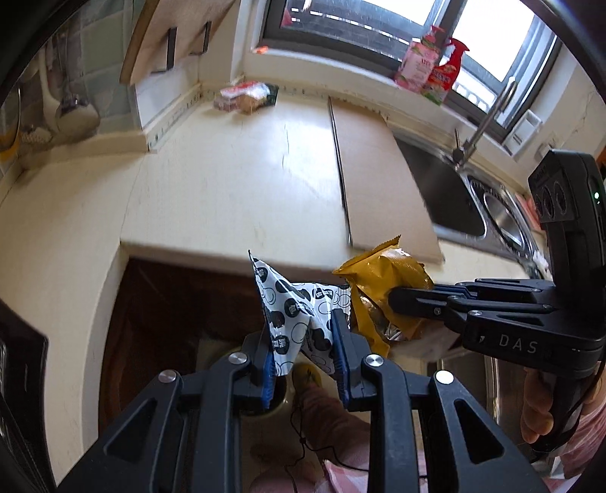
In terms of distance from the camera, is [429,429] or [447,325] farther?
[447,325]

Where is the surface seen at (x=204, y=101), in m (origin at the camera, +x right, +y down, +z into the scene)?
(-0.232, -0.373, 0.436)

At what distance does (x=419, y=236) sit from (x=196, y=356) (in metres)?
0.832

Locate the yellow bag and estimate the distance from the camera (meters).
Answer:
(383, 281), 0.154 meters

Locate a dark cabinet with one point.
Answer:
[171, 303]

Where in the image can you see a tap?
(485, 121)

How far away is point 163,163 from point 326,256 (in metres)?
0.291

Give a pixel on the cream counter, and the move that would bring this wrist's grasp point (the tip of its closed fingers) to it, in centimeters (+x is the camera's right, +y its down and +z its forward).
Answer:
[235, 182], offset (-9.2, -13.9, 17.9)

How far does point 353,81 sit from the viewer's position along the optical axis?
50.7 cm

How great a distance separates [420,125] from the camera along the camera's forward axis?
0.585 metres

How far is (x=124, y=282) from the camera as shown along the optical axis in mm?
267

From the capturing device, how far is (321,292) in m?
0.123

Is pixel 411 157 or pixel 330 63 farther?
pixel 411 157

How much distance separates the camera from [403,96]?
524 mm

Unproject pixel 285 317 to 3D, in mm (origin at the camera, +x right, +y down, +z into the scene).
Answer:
(-6, 24, 91)

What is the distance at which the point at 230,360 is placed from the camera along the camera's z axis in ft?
0.251

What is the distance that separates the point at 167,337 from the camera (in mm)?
471

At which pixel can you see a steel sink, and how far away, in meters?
[489,212], 0.497 meters

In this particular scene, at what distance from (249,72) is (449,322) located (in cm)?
69.7

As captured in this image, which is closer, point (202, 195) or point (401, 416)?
point (401, 416)

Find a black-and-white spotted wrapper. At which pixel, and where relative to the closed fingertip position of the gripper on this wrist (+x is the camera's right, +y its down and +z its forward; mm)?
(292, 303), offset (-3, -16, -37)

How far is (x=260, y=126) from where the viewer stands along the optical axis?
0.404 m

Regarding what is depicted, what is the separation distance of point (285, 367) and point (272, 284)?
0.114 ft
